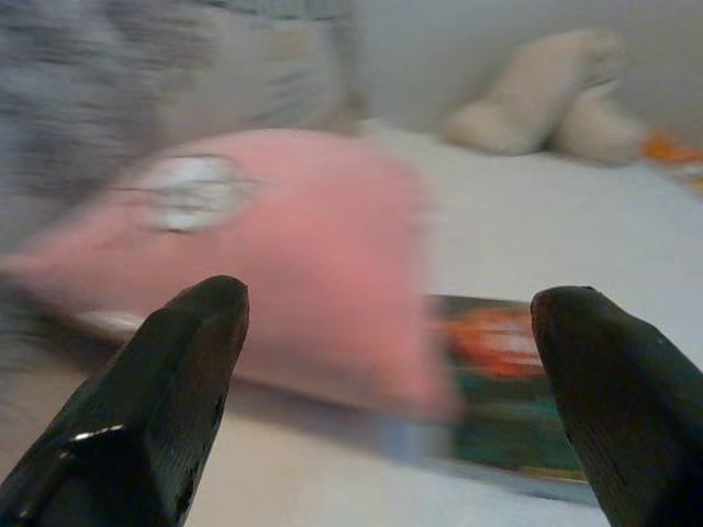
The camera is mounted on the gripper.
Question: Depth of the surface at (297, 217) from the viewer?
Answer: 29.7 cm

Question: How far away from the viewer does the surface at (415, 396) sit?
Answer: 27.0 cm

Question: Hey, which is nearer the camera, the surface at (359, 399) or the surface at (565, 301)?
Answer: the surface at (565, 301)

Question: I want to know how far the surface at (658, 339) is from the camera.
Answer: 7.1 cm

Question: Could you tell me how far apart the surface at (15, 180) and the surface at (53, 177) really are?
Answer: 2.6 cm

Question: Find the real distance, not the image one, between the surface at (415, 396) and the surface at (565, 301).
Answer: 19.3 cm

